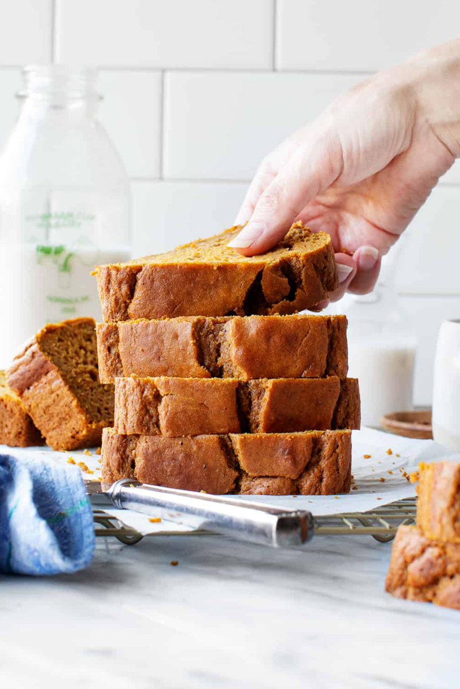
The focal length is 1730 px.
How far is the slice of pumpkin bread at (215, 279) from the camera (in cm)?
77.7
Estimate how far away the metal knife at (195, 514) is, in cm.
62.1
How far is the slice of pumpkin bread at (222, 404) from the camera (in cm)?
76.5
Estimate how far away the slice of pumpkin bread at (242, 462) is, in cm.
76.6
